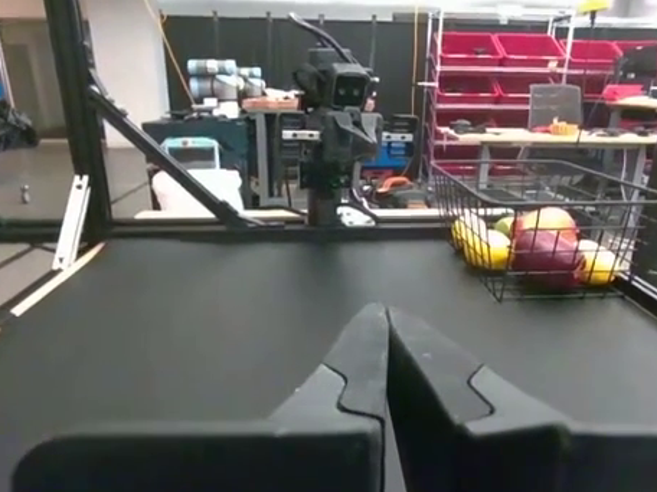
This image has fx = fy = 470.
Depth estimate for the spot at x=408, y=203, please. In feet, please. Digits only.
7.3

For this image, determine the depth of the spot at x=169, y=252. In feet, please. Digits only.
2.3

How far away from the viewer does the spot at x=98, y=15 sit? In feet, please. Digits only.
13.7

Say the depth of the spot at x=571, y=43. In feet, please. Digits only.
13.0

